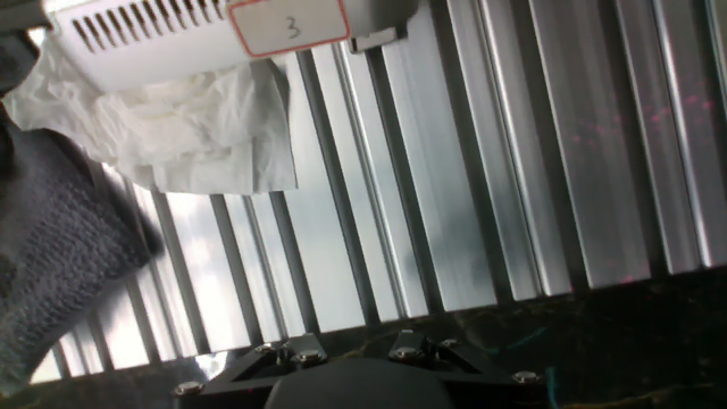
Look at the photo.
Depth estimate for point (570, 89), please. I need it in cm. 26.5 centimeters.
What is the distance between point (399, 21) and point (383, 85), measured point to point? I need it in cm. 18.3 centimeters.
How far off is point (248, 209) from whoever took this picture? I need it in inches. 12.6 inches.
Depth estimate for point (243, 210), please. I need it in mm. 320 millimeters.
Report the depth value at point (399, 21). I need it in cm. 10.7 centimeters.
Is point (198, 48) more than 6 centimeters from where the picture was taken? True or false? True.
